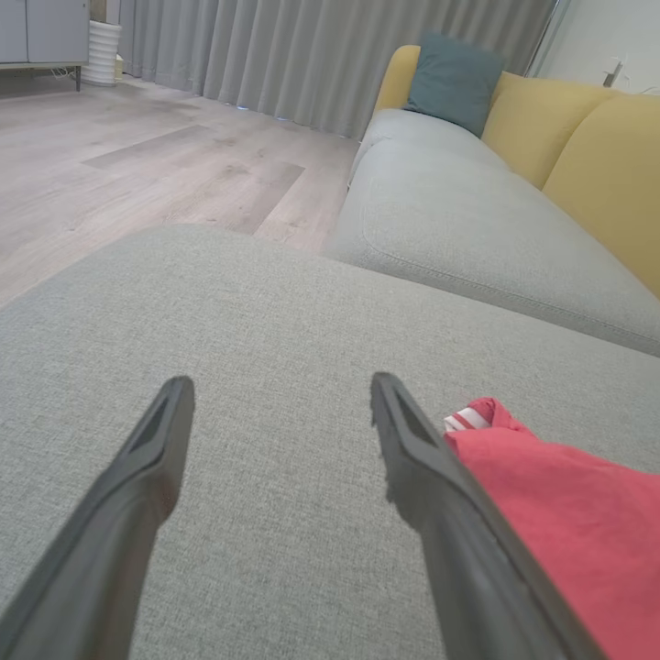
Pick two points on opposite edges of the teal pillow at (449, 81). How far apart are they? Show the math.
Actual size ≈ 43.8 cm
Endpoints: (415, 70), (491, 96)
Size in the image = √((491 - 415)² + (96 - 70)²) = 80 px
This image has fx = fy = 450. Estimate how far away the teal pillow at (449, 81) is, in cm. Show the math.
Depth = focal length × actual size / size in the image = 450 × 43.8 / 80 = 246.4 cm
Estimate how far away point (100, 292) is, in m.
0.350
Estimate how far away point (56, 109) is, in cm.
224.0
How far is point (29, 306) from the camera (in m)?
0.328
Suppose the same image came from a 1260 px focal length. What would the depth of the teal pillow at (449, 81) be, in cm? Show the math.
Depth = focal length × actual size / size in the image = 1260 × 43.8 / 80 = 689.9 cm
